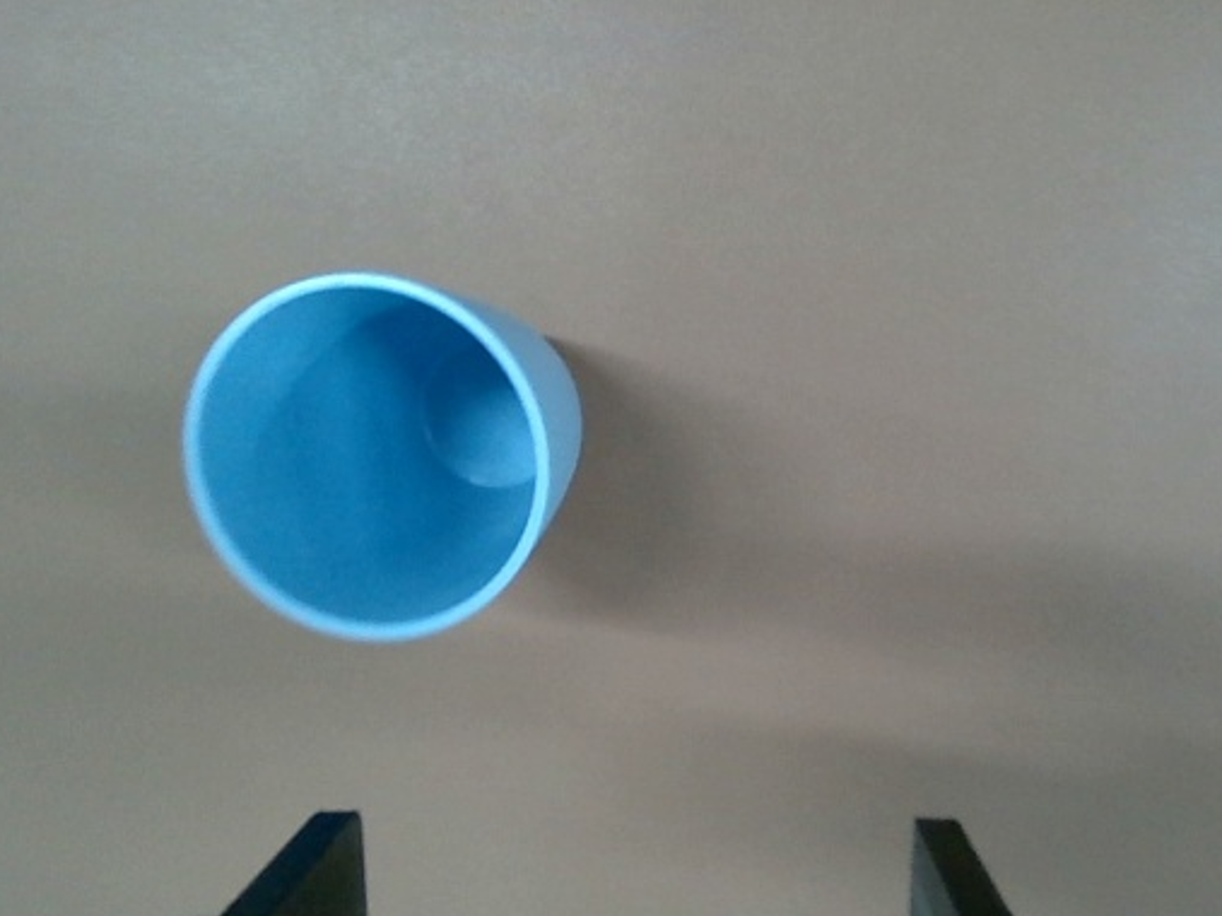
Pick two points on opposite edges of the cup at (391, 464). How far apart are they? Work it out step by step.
Actual size ≈ 8.0 cm
Endpoints: (188, 397), (550, 517)
Size in the image = √((550 - 188)² + (517 - 397)²) = 381 px
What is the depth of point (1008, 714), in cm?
31.4
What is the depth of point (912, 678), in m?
0.313
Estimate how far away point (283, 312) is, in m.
0.201
